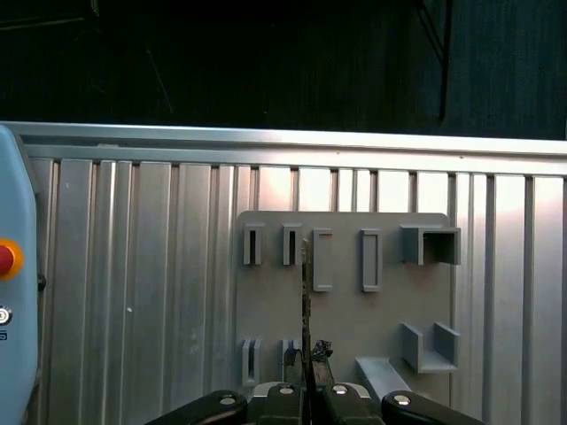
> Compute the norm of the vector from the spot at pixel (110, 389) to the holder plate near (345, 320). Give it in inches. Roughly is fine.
9 in.
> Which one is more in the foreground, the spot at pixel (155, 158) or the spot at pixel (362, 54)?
The spot at pixel (155, 158).
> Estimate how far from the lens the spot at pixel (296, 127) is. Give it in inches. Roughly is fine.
45 in.
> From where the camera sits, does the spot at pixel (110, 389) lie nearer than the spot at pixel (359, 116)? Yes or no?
Yes.
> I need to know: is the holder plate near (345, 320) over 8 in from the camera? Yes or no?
Yes.
